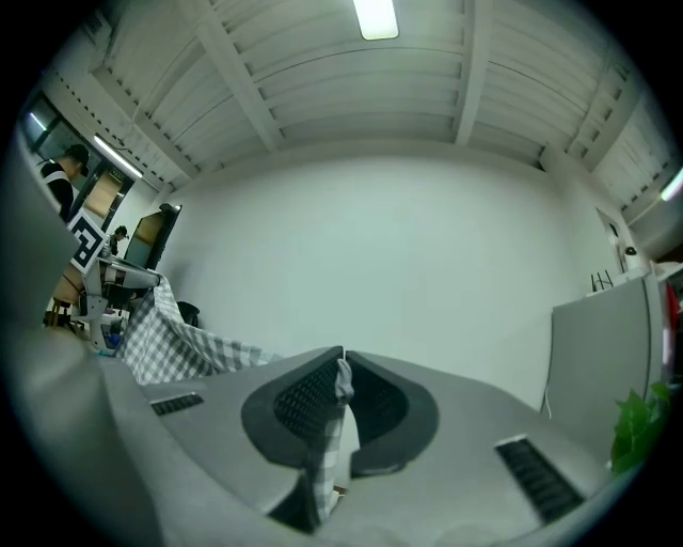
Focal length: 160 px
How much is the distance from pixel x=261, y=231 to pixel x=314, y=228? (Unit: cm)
around 37.4 cm
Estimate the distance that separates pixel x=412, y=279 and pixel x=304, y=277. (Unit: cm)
around 49.7 cm
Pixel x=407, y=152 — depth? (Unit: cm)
around 95.4 cm
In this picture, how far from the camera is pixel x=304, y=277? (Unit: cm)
around 77.0 cm
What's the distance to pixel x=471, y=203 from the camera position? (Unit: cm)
around 71.5 cm
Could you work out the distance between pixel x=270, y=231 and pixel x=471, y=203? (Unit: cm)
around 119.0 cm
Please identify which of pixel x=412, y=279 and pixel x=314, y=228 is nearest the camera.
pixel x=412, y=279
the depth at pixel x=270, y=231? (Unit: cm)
around 93.7 cm
